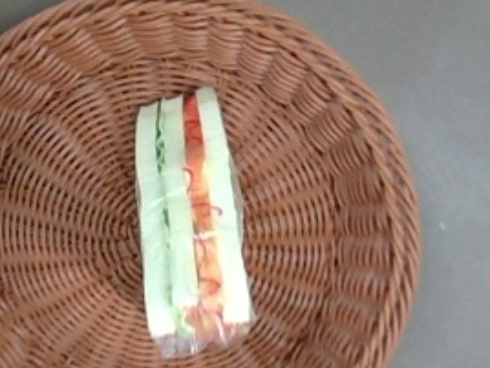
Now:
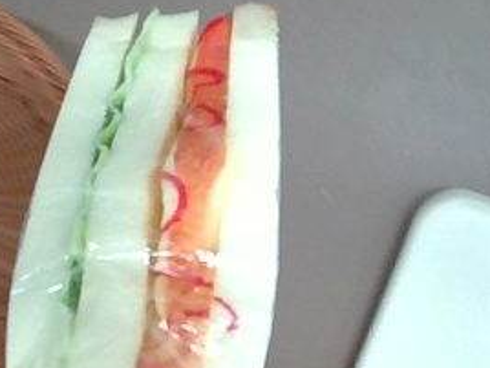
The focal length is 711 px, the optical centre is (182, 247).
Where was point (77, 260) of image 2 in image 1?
moved
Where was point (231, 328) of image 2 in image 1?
moved
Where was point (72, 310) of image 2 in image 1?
moved
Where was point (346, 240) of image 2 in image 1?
out of view
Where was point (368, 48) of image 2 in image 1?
out of view
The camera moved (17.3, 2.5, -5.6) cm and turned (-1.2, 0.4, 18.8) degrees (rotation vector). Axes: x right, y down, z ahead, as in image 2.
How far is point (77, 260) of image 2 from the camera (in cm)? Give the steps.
In image 1: it moved, so can't triangulate
Estimated depth: about 14.2 cm
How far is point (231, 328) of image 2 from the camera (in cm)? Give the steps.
In image 1: it moved, so can't triangulate
Estimated depth: about 13.9 cm
